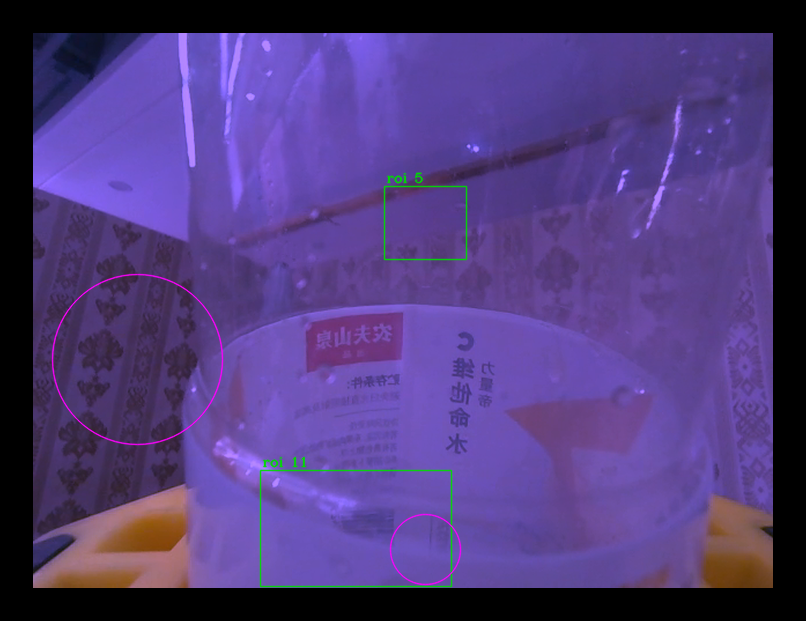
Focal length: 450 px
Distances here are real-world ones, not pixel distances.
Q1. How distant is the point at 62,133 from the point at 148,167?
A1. 0.46m.

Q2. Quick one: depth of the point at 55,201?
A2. 0.71m.

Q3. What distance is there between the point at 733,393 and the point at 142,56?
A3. 2.38m.

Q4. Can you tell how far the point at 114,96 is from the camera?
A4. 2.15m.

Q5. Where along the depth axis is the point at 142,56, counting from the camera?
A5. 1.92m.

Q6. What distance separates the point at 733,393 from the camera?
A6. 0.52m.

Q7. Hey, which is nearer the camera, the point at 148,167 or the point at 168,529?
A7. The point at 168,529.

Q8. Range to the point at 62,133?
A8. 2.47m.

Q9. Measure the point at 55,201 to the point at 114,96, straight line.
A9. 1.88m.

